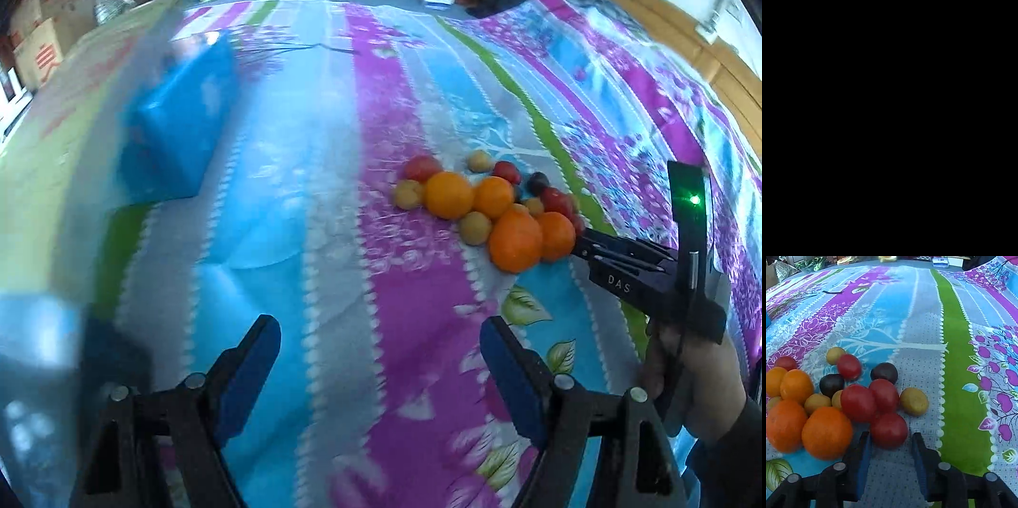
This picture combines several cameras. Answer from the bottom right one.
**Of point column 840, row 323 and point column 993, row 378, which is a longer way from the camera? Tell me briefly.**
Point column 840, row 323 sits farther back.

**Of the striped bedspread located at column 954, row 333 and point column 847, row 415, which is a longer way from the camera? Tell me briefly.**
The striped bedspread located at column 954, row 333 sits farther back.

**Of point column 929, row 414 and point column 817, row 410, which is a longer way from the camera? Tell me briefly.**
Point column 929, row 414 sits farther back.

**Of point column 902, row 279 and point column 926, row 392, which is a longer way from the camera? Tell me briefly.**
Point column 902, row 279 sits farther back.

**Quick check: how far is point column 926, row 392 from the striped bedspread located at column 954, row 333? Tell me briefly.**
They're about 4.7 inches apart.

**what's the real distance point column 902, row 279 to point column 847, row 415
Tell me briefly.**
approx 18.0 inches

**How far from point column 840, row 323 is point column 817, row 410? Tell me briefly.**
I get 7.1 inches.

